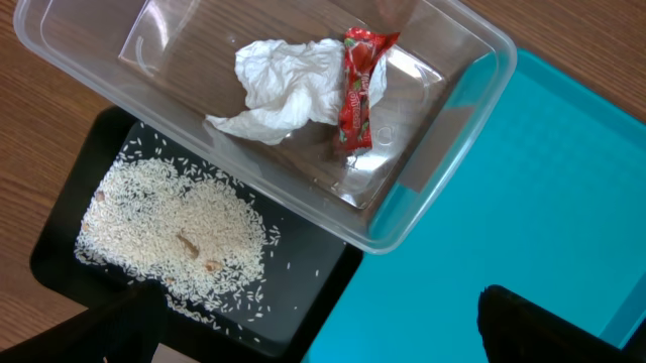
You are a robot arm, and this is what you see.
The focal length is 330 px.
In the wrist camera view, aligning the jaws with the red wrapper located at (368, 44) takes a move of 4.1 cm to the right and 5.4 cm up.
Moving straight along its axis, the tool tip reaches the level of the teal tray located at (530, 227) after 21.9 cm.
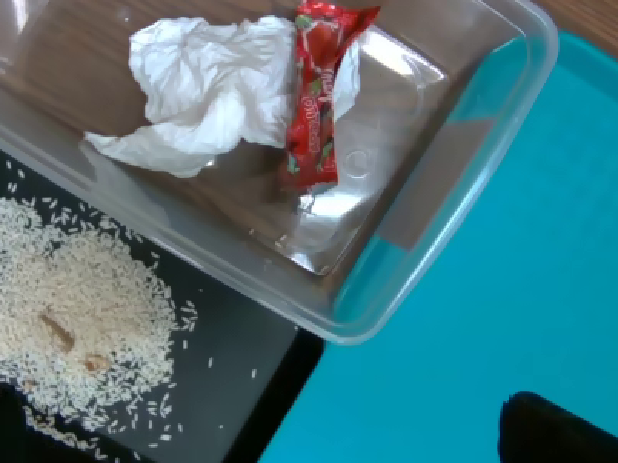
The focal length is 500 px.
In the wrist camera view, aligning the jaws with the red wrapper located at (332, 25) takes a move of 4.1 cm to the right and 5.4 cm up.
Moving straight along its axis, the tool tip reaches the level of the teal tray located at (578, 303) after 21.9 cm.
